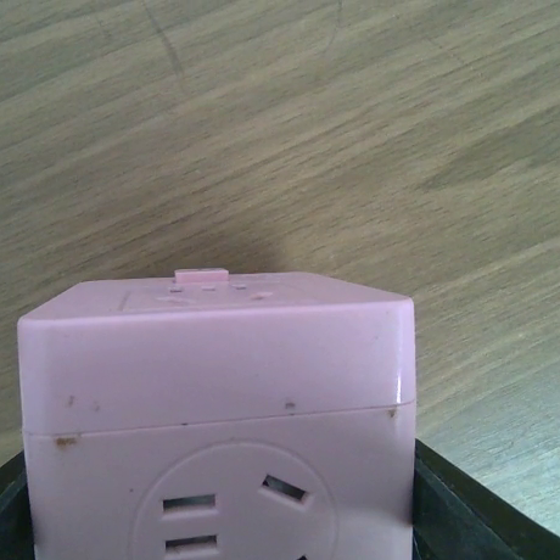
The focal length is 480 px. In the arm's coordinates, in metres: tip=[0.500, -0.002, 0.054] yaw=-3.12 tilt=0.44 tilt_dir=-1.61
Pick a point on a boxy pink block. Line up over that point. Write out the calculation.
Boxy pink block: pixel (219, 420)
Going straight down, the gripper lands at: (230, 468)
Gap right in the image ≈ -0.002 m
Gap up in the image ≈ 0.016 m
Image right, in the arm's axes = (cos(yaw), sin(yaw)) = (cos(-3.12), sin(-3.12)) = (-1.000, -0.022)
Image up, in the arm's axes = (-sin(yaw), cos(yaw)) = (0.022, -1.000)
Move = gap right * image right + gap up * image up = -0.002 * (-1.000, -0.022) + 0.016 * (0.022, -1.000) = (0.002, -0.016) m
New position = tip + move = (0.500, -0.002) + (0.002, -0.016) = (0.502, -0.018) m
Distance to move = sqrt(0.002^2 + (-0.016)^2) = 0.016 m
Lined up before moving (within 0.02 m)? 0.016 < 0.02, so yes
